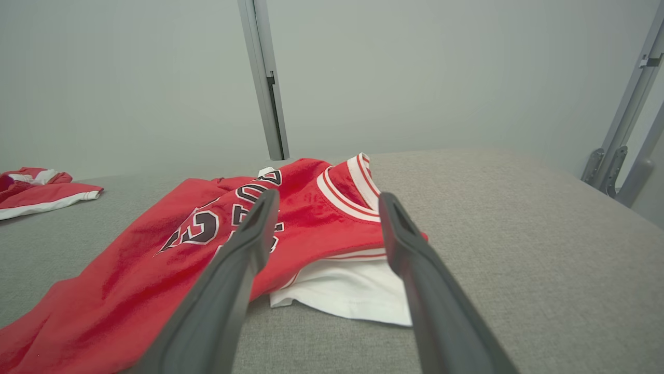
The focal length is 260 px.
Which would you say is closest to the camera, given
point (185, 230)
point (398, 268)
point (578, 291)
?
point (398, 268)

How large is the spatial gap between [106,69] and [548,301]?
102.4 centimetres

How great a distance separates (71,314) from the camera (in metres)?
0.203

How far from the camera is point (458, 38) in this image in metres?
0.626

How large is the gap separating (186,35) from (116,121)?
0.355m

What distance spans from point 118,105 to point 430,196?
886 mm

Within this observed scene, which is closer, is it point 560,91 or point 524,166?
point 524,166

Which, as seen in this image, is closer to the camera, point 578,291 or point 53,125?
point 578,291

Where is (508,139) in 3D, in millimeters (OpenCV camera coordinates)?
(526, -131, 738)

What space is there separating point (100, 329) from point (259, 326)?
0.130 m

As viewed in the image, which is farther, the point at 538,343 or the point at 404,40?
the point at 404,40

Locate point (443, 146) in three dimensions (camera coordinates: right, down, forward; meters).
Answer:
(0.343, -0.114, 0.765)

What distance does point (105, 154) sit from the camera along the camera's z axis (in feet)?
2.628

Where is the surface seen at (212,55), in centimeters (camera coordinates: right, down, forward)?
(-31.0, -33.9, 66.3)

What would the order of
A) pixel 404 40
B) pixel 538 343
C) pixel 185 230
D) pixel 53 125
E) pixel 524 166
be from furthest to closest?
pixel 53 125 > pixel 404 40 > pixel 524 166 > pixel 185 230 > pixel 538 343

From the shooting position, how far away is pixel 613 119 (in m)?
0.686

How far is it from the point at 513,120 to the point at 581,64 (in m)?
0.204

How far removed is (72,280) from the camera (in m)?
0.227

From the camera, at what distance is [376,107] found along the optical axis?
2.365 ft

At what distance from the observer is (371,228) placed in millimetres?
260

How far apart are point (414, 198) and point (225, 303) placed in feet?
1.007

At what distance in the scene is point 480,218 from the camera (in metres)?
0.295

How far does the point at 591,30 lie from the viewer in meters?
0.587
